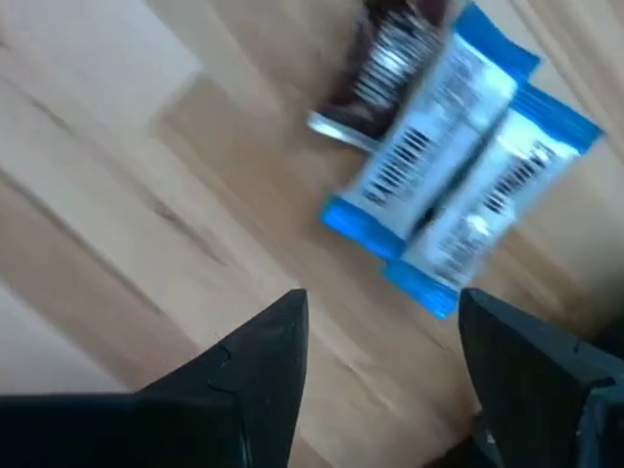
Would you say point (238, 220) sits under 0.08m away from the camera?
no
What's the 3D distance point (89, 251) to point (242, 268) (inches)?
Looks like 2.6in.
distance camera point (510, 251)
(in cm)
I'd estimate 17.4cm.
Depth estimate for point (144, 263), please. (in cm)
It's about 18.9cm away.
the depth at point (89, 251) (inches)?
I'd estimate 7.5in.
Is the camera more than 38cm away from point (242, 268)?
no
